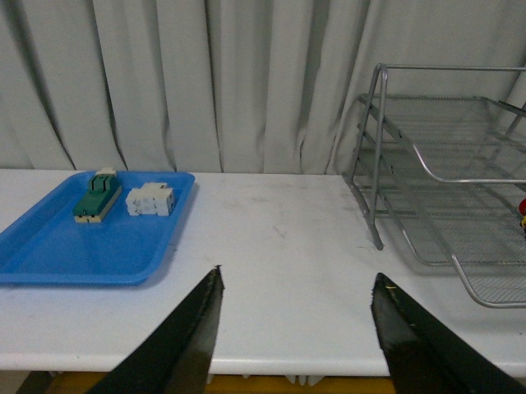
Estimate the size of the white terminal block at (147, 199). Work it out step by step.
Real size ≈ 8.5 cm
Edges: (126, 199), (174, 199)
Size in pixels = 174 − 126 = 48 px
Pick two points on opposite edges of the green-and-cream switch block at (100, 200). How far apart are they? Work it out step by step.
Real size ≈ 5.6 cm
Edges: (86, 191), (111, 207)
Size in pixels = √((111 − 86)² + (207 − 191)²) = 30 px
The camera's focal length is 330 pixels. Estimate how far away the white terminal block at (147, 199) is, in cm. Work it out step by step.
Distance from the camera = focal length × real size / size in pixels = 330 × 8.5 / 48 = 58.4 cm
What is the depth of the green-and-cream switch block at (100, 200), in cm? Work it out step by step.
Distance from the camera = focal length × real size / size in pixels = 330 × 5.6 / 30 = 61.6 cm
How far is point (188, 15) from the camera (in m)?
0.561
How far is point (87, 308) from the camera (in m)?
0.418
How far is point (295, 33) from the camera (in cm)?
57.3
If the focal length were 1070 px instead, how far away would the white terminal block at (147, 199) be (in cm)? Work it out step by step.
Distance from the camera = focal length × real size / size in pixels = 1070 × 8.5 / 48 = 189.5 cm
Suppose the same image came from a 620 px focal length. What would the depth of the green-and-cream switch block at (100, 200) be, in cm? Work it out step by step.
Distance from the camera = focal length × real size / size in pixels = 620 × 5.6 / 30 = 115.7 cm
